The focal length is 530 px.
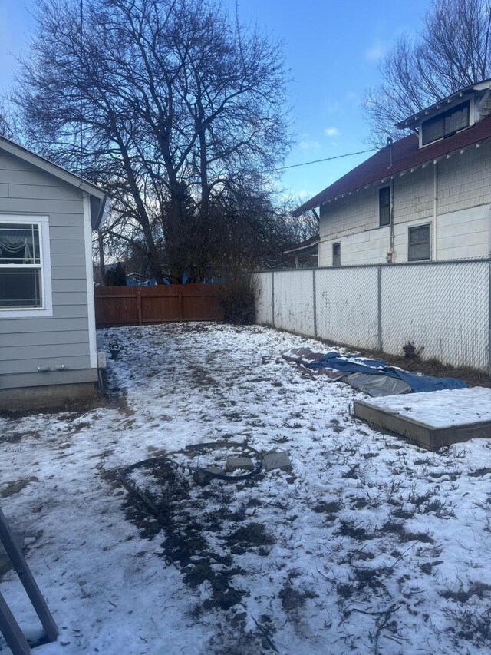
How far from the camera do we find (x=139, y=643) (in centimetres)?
280

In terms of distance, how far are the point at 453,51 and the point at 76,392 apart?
988 inches

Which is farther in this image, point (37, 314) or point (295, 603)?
point (37, 314)

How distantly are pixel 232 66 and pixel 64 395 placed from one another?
18727 mm

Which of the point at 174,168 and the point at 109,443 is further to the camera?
the point at 174,168

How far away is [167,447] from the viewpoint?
5969 mm

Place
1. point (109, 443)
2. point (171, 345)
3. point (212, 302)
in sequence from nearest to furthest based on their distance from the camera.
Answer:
point (109, 443)
point (171, 345)
point (212, 302)

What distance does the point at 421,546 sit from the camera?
361 centimetres

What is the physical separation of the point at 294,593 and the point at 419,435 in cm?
287

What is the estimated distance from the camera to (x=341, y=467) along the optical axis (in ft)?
16.8

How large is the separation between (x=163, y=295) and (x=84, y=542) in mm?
18442

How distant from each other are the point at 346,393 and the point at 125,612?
5621 mm

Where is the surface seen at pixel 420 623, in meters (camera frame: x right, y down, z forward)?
(0.95, 1.60, 2.87)

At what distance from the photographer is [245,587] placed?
3266 mm

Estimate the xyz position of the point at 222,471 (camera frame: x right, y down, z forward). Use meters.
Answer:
(-0.22, 1.37, 5.06)

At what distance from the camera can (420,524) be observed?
391cm

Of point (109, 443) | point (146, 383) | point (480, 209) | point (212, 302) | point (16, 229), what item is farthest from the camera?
point (212, 302)

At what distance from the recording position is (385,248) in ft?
51.8

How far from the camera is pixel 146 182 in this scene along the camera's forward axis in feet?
75.8

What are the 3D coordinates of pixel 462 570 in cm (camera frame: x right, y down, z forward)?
(135, 151, 331)

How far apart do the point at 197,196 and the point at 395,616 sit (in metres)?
22.6

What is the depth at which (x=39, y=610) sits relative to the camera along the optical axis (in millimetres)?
2748

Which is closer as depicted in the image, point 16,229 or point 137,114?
point 16,229
